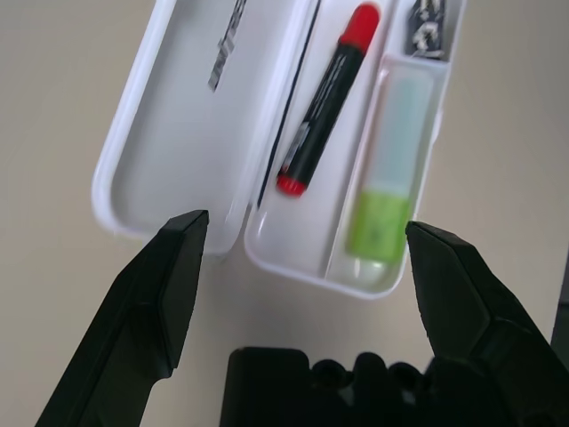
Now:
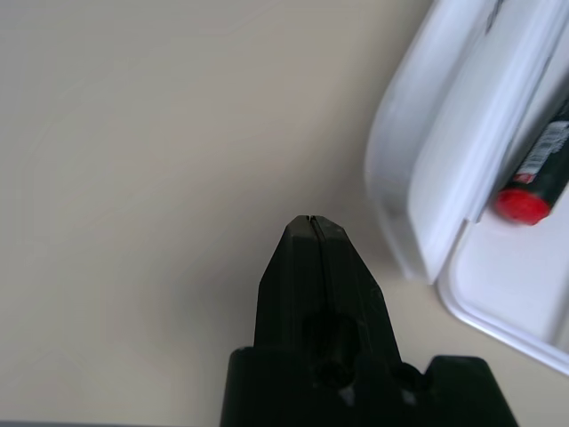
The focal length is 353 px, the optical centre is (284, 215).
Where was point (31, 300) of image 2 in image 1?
out of view
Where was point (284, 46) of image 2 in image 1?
hidden
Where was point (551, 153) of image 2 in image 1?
[298, 148]
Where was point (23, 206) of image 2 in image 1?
out of view
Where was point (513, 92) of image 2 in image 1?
[270, 109]
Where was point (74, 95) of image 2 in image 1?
out of view
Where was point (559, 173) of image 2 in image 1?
[305, 161]
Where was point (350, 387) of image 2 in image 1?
on the gripper
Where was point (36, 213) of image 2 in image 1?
out of view
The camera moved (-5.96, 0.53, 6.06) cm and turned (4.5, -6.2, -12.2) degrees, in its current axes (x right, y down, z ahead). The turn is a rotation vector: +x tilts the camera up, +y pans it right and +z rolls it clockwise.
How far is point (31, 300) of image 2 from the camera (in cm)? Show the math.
Match in image 1: out of view, so can't triangulate
Estimated depth ≈ 15.2 cm
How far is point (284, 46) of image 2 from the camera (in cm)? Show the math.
Match in image 1: hidden, so can't triangulate
Estimated depth ≈ 16.5 cm
